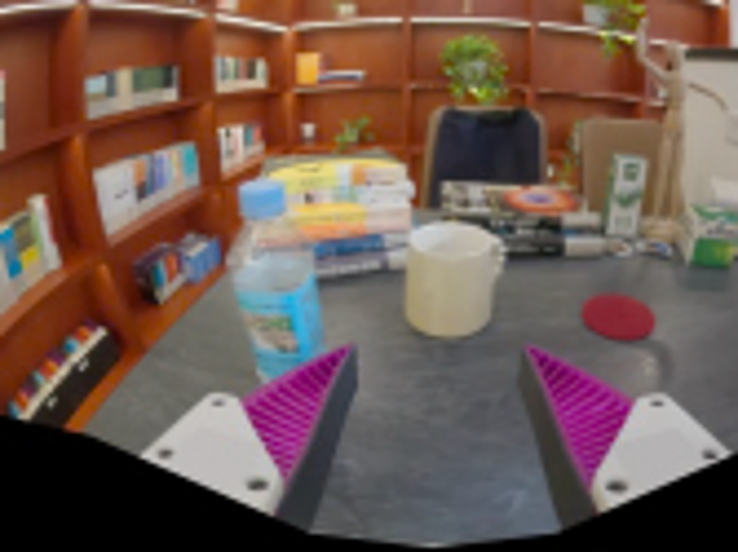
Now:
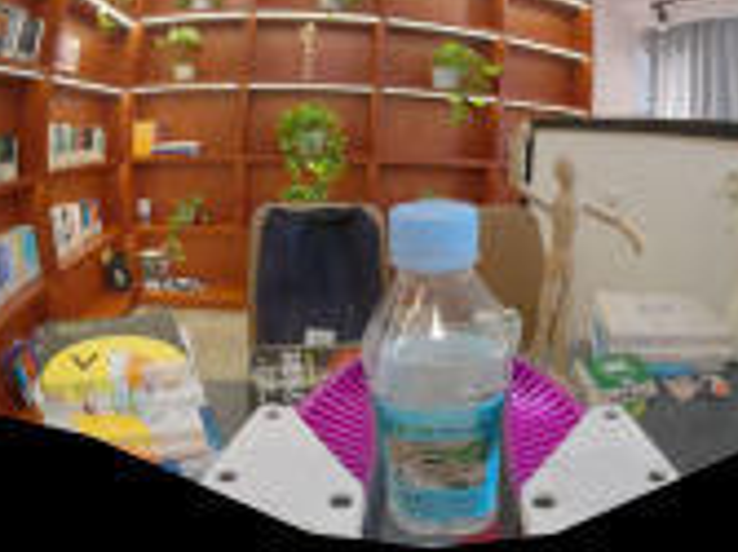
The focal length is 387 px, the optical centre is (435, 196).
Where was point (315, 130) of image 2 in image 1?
[478, 58]
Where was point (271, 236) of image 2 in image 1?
[447, 130]
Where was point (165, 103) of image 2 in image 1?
[328, 38]
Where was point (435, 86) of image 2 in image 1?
[586, 21]
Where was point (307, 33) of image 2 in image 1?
out of view
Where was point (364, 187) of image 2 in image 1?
hidden
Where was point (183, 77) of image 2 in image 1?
[346, 14]
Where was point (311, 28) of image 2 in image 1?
out of view
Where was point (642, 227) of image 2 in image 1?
out of view
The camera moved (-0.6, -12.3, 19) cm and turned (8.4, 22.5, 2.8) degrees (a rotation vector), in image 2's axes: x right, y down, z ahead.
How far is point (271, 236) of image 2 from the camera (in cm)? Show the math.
In image 1: (447, 130)
Lens distortion: too large to triangulate
Depth: about 91.7 cm
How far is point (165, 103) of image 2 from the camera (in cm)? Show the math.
In image 1: (328, 38)
Lens distortion: too large to triangulate
Depth: about 192.5 cm
